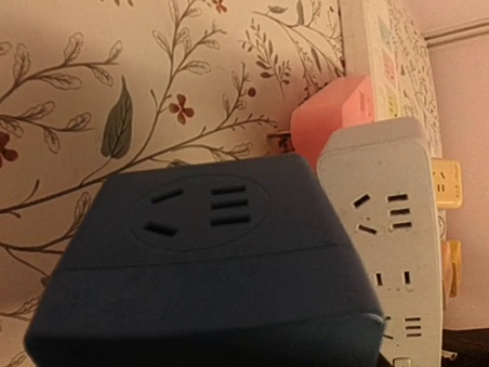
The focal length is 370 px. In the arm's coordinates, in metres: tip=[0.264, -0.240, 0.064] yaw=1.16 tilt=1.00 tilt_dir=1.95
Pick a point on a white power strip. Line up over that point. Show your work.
White power strip: at (373, 166)
Where the gripper would land: (111, 312)
Gap right in the image ≈ 0.054 m
Gap up in the image ≈ 0.055 m
Image right, in the arm's axes = (cos(yaw), sin(yaw)) = (cos(1.16), sin(1.16)) = (0.399, 0.917)
Image up, in the arm's axes = (-sin(yaw), cos(yaw)) = (-0.917, 0.399)
Move = gap right · image right + gap up · image up = 0.054 · (0.399, 0.917) + 0.055 · (-0.917, 0.399) = (-0.029, 0.071) m
Target = tip + move = (0.264, -0.240) + (-0.029, 0.071) = (0.235, -0.169) m
Length of the move = √((-0.029)² + 0.071²) = 0.077 m
Lined up before moving (within 0.02 m)? 0.077 ≥ 0.02, so no
